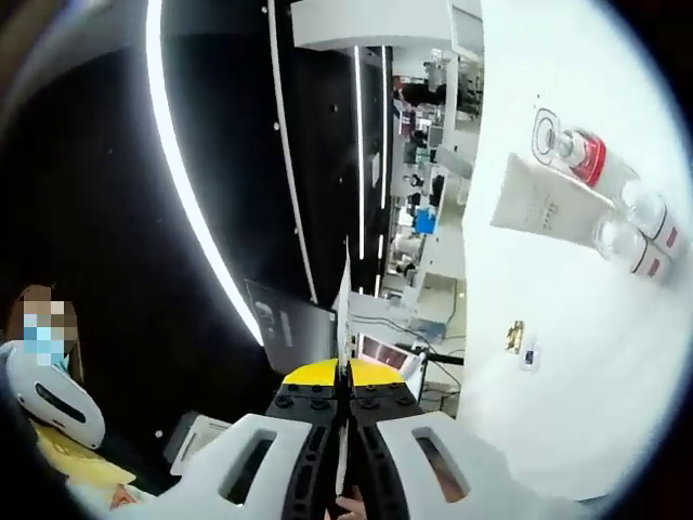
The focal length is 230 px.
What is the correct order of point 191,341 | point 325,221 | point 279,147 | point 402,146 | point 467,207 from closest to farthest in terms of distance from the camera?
1. point 467,207
2. point 191,341
3. point 279,147
4. point 325,221
5. point 402,146

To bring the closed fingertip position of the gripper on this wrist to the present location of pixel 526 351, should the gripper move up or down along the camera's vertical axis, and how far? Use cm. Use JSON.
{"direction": "down", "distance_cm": 10.2}

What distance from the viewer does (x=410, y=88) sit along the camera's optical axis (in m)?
3.063

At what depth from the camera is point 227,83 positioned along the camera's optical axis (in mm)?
1599

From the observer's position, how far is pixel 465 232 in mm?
1014

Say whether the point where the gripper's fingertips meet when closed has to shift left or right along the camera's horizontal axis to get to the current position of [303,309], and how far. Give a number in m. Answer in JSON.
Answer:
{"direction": "left", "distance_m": 0.140}

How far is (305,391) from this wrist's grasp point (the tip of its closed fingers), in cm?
5.9

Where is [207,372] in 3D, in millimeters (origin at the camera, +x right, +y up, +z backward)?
(-1618, -1328, -2139)

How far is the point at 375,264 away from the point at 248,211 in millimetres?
4113

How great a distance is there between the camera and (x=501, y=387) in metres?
0.319

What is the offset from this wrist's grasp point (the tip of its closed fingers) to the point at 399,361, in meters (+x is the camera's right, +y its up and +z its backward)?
(0.193, -0.315, -0.641)

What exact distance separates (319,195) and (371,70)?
3.510m

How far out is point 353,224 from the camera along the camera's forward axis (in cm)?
502.7

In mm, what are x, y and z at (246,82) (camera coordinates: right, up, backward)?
(-1072, 1962, -1792)

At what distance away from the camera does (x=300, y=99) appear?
8.789ft

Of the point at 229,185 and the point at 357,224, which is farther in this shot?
the point at 357,224

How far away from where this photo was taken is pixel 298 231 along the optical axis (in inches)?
130.46

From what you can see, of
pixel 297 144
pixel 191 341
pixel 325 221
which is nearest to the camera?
pixel 191 341

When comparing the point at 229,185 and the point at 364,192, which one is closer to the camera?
the point at 229,185

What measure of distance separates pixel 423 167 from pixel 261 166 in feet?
12.163

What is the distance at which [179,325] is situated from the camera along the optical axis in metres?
1.796

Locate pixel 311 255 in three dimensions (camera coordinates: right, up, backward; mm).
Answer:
(-556, 93, -3943)

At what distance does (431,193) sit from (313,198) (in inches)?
74.22

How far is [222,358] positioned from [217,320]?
1.773 feet

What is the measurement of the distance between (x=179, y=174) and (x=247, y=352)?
7.917 feet

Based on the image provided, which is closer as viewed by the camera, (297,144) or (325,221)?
(297,144)

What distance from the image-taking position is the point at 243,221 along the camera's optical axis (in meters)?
2.421
